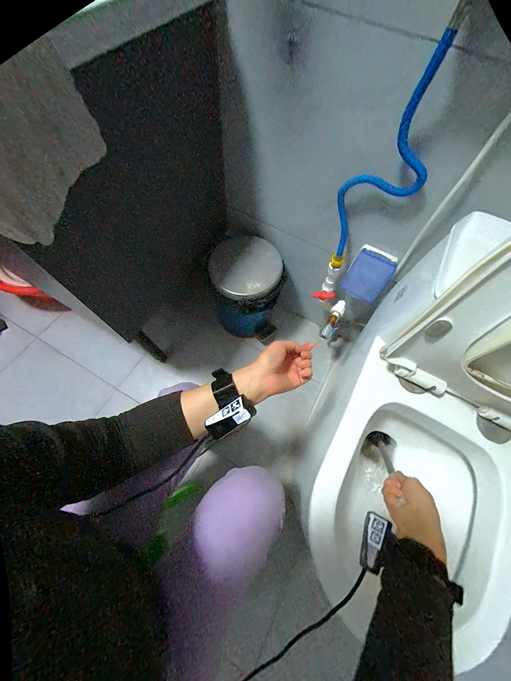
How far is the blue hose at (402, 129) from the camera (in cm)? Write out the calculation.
Endpoints: (455, 30), (336, 257)
Actual size ~ 48.9 cm
Size in pixels = sqrt((455 - 336)**2 + (257 - 30)**2) = 256 px
Focal length ~ 240 px
Distance = focal length * actual size / size in pixels = 240 * 48.9 / 256 = 45.8 cm
